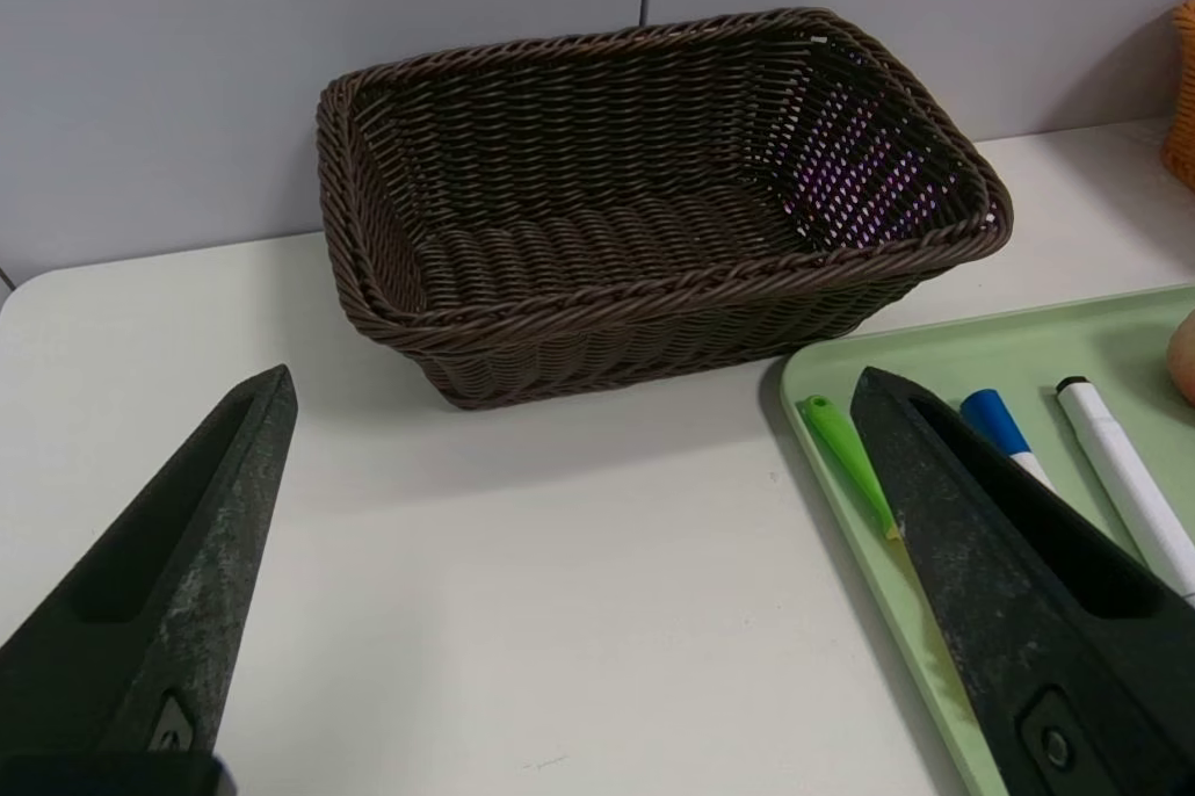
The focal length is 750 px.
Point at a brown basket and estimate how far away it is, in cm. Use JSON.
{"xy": [654, 193], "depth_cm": 47.2}
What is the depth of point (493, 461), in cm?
37.3
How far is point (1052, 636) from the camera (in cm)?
7.5
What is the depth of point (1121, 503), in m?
0.331
